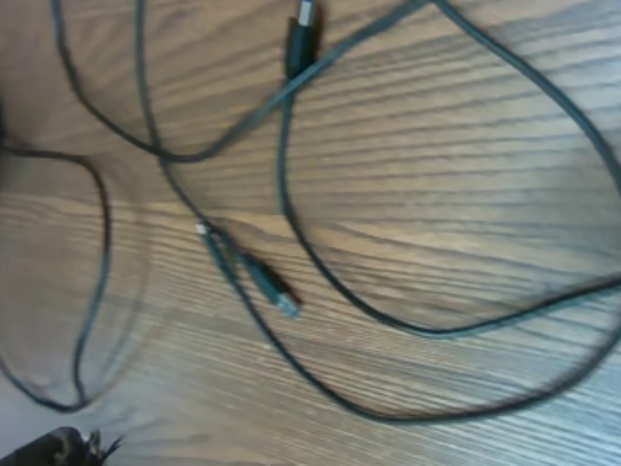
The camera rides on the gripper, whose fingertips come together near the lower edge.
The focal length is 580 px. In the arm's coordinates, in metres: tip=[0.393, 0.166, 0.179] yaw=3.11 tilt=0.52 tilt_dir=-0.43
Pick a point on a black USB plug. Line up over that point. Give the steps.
Black USB plug: pixel (303, 40)
Going straight down, the gripper lands at: (578, 241)
Offset right in the picture ≈ -0.140 m
Offset up in the picture ≈ 0.092 m
Picture right, in the arm's axes = (cos(yaw), sin(yaw)) = (cos(3.11), sin(3.11)) = (-1.000, 0.032)
Picture up, in the arm's axes = (-sin(yaw), cos(yaw)) = (-0.032, -1.000)
Move = offset right * picture right + offset up * picture up = -0.140 * (-1.000, 0.032) + 0.092 * (-0.032, -1.000) = (0.137, -0.096) m
Goal = tip + move = (0.393, 0.166) + (0.137, -0.096) = (0.530, 0.070) m
Length of the move = sqrt(0.137^2 + (-0.096)^2) = 0.167 m
Lined up before the move (within 0.02 m)? 0.167 >= 0.02, so no
